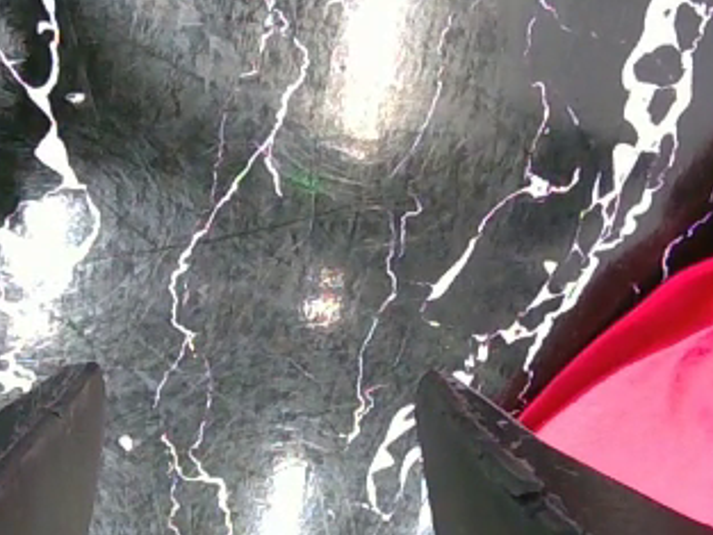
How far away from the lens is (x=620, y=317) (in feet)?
0.881

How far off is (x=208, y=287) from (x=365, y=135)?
1.93 inches

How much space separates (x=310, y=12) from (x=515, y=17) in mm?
52

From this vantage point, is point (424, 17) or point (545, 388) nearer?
point (424, 17)

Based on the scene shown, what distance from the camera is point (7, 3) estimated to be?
15.2 centimetres

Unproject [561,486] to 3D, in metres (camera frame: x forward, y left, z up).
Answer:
(0.095, -0.021, -0.023)

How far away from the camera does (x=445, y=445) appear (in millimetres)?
133

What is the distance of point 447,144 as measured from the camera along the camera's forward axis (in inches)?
8.33

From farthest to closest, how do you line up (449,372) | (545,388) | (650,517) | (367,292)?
(545,388) > (449,372) > (367,292) > (650,517)

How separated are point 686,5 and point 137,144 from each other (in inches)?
5.59

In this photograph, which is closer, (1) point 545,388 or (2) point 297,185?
(2) point 297,185

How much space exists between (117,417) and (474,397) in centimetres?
10.3

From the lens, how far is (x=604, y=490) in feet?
0.312

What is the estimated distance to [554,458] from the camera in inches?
4.13

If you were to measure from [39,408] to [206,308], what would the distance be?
87mm

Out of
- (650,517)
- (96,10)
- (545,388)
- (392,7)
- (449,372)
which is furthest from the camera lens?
(545,388)

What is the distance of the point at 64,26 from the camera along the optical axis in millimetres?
159

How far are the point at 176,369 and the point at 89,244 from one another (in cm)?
3.9

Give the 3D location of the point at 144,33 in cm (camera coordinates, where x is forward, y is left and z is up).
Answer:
(16.6, 4.0, 4.5)

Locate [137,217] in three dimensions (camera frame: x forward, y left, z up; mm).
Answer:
(182, 46, 10)

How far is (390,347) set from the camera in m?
0.231

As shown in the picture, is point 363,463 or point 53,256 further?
point 363,463

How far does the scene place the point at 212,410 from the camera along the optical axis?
8.38 inches
